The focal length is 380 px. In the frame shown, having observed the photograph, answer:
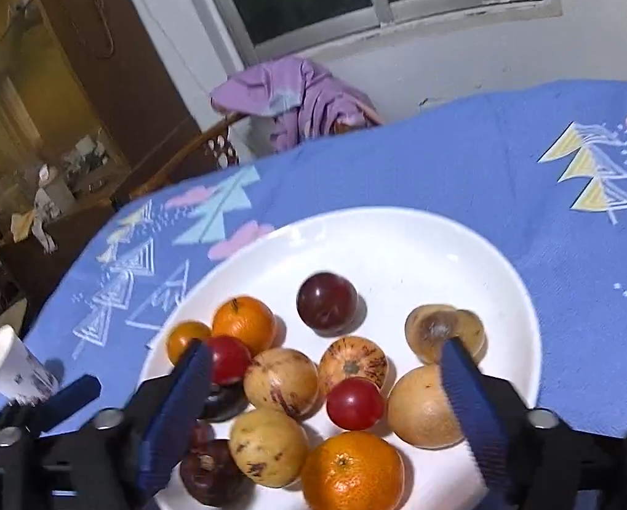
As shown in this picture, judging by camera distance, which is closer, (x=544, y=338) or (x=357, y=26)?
(x=544, y=338)

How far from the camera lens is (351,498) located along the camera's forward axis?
13.5 centimetres

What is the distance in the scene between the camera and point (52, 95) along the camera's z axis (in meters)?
1.00

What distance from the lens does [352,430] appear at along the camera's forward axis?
0.16 m

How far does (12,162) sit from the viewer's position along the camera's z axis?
1.41m

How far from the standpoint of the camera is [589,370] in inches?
6.48

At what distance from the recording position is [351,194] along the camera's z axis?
1.212ft

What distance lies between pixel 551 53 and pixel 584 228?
107.7cm

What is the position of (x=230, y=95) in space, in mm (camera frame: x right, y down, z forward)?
(-247, -463, 1024)

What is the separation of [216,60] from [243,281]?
1.20 metres

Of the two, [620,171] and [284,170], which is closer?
[620,171]

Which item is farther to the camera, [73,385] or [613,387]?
[73,385]

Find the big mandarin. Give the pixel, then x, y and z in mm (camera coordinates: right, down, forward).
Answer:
(354,479), at (16, 94, 138)

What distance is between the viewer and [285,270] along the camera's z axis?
308mm

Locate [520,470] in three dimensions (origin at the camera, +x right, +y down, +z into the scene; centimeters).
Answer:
(4.2, 4.5, 6.1)

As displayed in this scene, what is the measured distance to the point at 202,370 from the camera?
0.349 ft

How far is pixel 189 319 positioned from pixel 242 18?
1.34 meters

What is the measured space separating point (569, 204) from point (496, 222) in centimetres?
6.5
